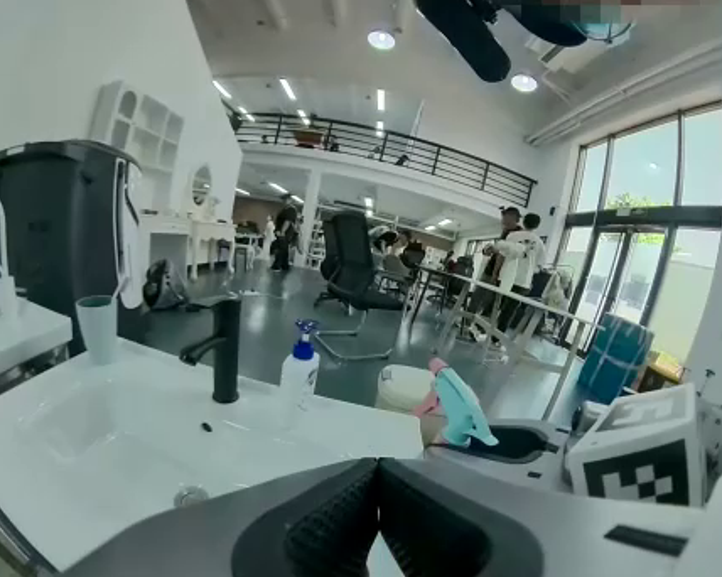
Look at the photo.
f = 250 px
Question: Pixel <296, 304> — depth?
Answer: 9.2 ft

Question: Can the camera see the black tap right now? Reply YES or NO.
Answer: YES

Question: What distance separates pixel <167, 324> from the camera?
Answer: 5.2 ft

Question: Can you see a white pump bottle? Reply YES or NO.
Answer: YES

